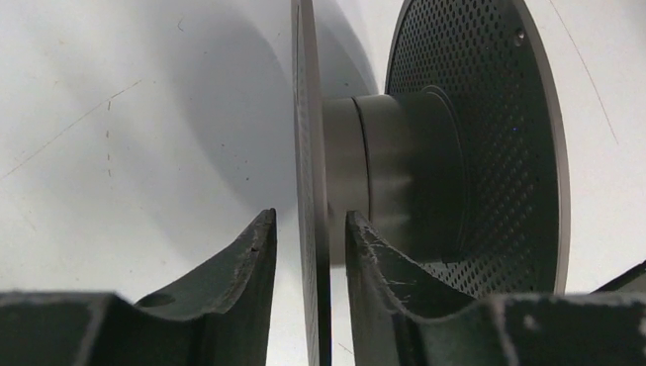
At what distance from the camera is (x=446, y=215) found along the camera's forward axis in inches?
6.65

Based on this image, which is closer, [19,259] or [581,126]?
[19,259]

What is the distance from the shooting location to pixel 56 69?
27.8 cm

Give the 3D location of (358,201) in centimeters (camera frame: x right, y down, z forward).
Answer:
(1.4, 0.7, 16.7)

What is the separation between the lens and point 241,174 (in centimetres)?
30.0

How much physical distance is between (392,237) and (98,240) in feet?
0.739

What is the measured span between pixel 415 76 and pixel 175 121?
172 millimetres

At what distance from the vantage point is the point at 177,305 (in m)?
0.069

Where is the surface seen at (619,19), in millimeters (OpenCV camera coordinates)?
(217, -120, 306)

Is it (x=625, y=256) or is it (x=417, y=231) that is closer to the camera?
(x=417, y=231)

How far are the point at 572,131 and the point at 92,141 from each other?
0.346m

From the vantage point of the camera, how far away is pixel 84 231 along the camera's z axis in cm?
29.7

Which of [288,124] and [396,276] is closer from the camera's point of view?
[396,276]

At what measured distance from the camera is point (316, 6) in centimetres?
28.7

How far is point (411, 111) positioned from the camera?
174mm

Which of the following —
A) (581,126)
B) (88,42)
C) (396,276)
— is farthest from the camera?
(581,126)

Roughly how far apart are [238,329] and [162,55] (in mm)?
252

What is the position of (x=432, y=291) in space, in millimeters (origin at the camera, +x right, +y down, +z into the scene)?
(20, 20, 79)

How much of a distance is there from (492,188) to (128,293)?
0.267 m

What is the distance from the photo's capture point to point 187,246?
305mm

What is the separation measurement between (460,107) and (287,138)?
15.9cm

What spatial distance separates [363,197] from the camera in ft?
0.548

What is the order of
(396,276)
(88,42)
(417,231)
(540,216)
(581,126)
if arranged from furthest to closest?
(581,126)
(88,42)
(417,231)
(540,216)
(396,276)
